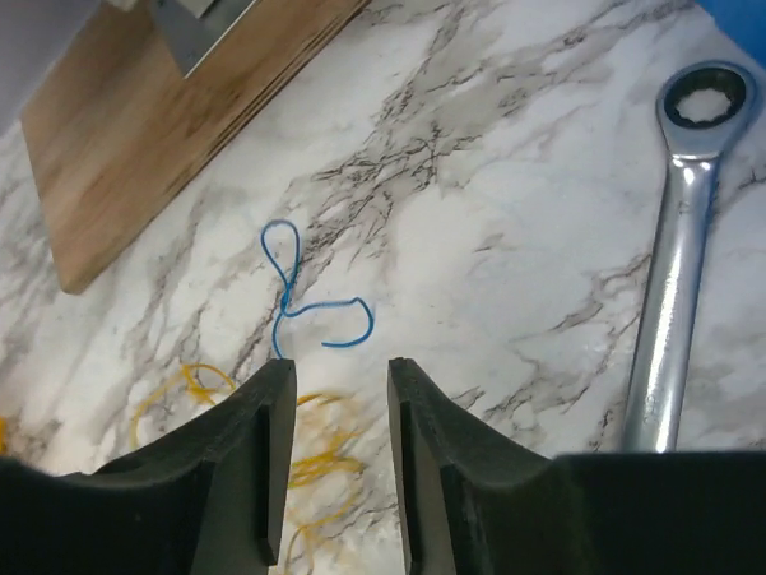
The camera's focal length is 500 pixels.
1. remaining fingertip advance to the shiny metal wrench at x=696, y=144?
0.087 meters forward.
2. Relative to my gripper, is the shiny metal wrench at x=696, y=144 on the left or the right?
That's right.
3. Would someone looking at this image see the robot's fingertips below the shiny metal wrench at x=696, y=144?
Yes.
